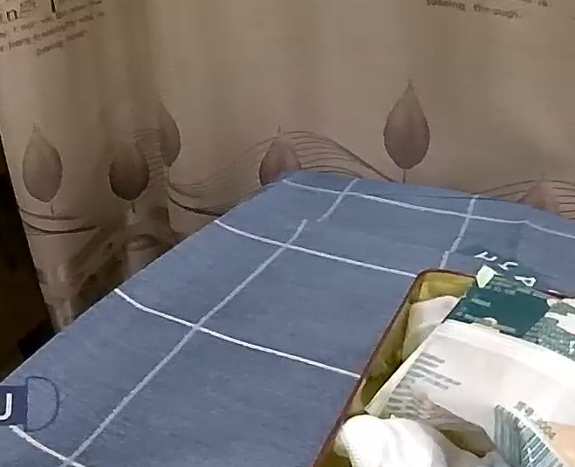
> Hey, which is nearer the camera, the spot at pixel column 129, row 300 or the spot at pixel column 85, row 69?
spot at pixel column 129, row 300
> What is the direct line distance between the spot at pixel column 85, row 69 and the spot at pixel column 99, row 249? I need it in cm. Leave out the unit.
24.6
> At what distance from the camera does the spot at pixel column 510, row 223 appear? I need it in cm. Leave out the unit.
45.4
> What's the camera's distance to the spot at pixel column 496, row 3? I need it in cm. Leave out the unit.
41.9
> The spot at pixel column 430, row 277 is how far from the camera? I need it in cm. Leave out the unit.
29.3
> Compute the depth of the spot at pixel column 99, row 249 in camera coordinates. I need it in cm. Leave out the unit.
69.7
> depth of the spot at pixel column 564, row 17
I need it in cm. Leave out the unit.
39.8
